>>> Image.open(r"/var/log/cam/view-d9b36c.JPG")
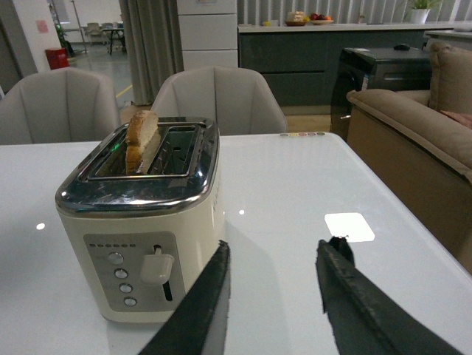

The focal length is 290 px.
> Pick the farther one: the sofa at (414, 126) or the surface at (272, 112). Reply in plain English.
The more distant is the sofa at (414, 126).
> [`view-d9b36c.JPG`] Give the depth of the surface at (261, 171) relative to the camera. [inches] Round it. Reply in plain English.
It's about 27 in away.
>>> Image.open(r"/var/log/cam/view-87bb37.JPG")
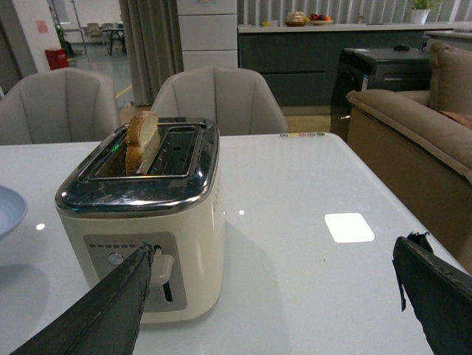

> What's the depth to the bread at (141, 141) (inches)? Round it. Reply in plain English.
13 in from the camera.
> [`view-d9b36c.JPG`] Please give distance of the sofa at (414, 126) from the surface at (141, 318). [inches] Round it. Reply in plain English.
About 51 in, straight-line.
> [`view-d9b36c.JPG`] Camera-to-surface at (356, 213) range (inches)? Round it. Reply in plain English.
Approximately 22 in.
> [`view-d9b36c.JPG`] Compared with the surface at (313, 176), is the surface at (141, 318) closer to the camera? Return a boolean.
True
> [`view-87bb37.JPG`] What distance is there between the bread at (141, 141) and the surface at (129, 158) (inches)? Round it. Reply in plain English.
Around 1 in.
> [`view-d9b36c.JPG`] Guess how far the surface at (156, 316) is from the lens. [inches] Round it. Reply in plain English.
Close to 13 in.
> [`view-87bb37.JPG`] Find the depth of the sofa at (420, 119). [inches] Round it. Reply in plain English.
Maybe 48 in.
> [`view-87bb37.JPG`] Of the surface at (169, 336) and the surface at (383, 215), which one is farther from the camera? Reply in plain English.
I'd go with the surface at (383, 215).
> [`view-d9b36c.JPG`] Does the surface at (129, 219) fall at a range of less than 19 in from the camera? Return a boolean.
True
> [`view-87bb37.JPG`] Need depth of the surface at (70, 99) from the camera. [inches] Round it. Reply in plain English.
Roughly 41 in.
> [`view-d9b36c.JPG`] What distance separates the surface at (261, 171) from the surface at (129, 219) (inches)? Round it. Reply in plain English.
About 18 in apart.
